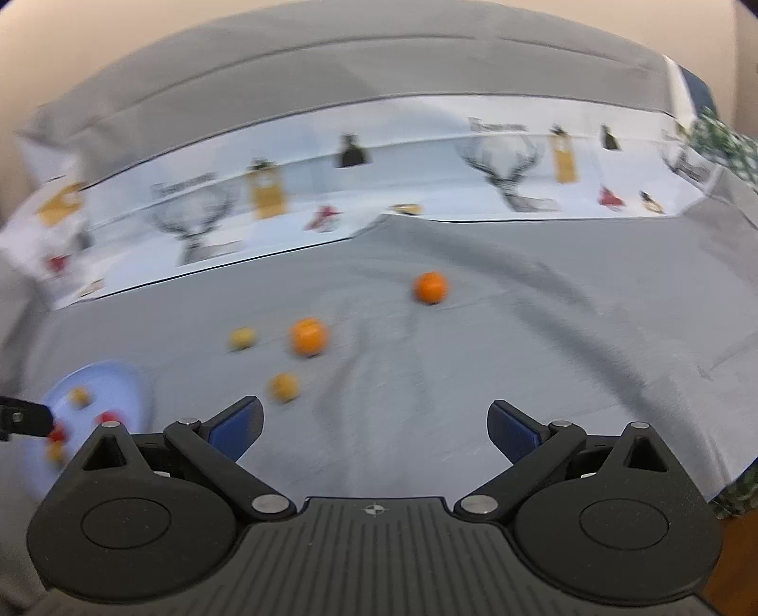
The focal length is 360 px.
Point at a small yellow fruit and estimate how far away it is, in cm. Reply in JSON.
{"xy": [283, 387], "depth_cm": 31.8}
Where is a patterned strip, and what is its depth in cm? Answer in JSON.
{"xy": [427, 166], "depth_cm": 60.5}
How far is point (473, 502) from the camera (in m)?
0.058
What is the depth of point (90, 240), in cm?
54.4
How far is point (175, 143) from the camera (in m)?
0.511
